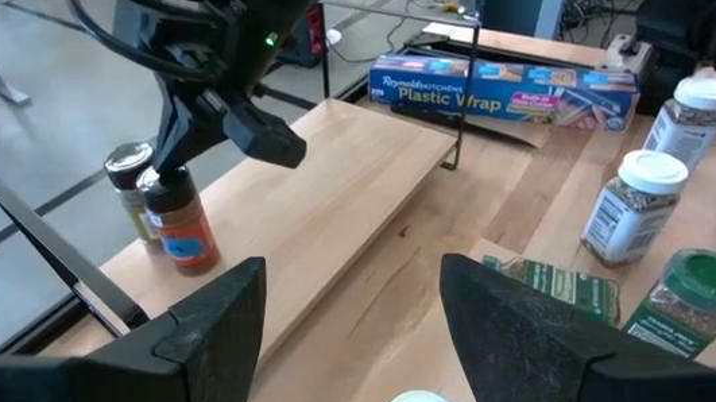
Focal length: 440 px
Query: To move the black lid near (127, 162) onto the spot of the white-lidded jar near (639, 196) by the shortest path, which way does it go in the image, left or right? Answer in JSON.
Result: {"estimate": "right"}
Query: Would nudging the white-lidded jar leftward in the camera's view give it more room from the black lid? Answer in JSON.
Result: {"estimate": "no"}
